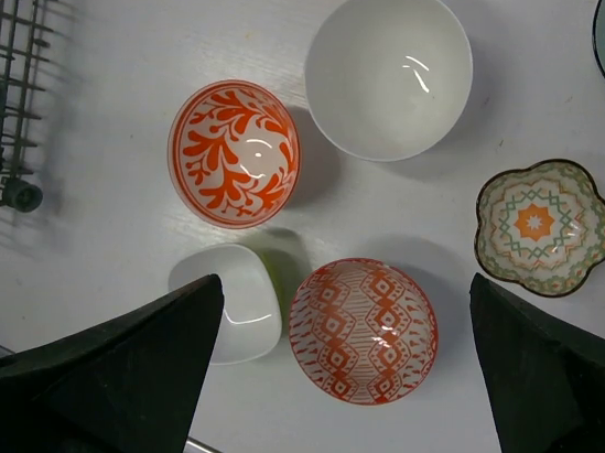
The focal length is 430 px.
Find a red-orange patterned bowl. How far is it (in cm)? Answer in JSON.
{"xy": [234, 140], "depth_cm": 37.8}
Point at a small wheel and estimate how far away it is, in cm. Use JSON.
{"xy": [23, 196], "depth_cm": 42.0}
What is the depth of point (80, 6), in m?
0.416
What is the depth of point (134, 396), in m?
0.093
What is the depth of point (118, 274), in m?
0.445
